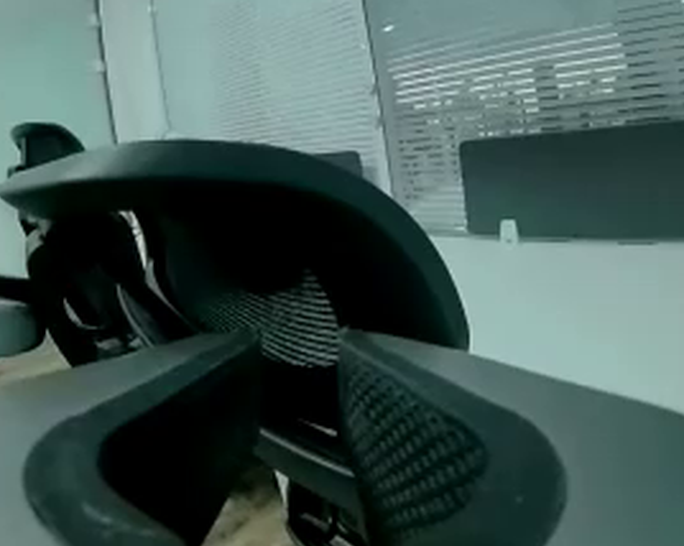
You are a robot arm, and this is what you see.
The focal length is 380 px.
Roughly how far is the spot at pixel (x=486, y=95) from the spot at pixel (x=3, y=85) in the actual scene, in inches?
112.4 inches.
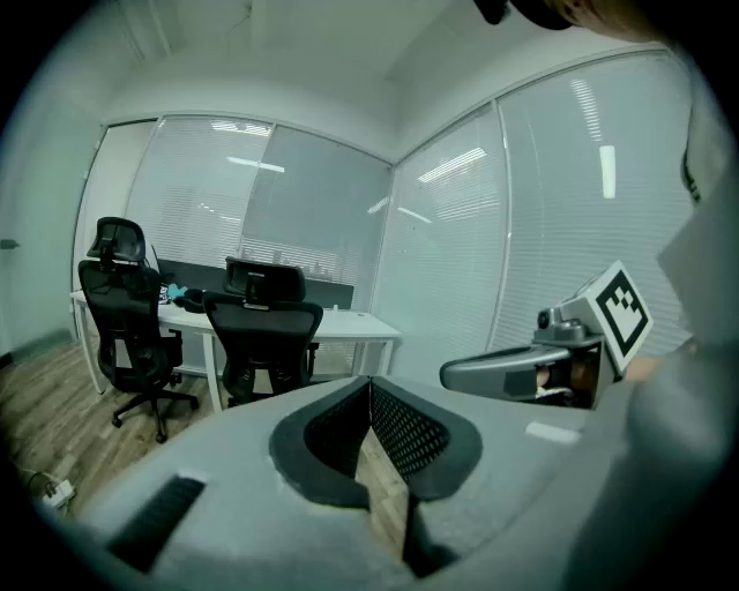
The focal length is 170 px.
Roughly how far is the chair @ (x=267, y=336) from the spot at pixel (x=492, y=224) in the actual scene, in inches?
49.0 inches.
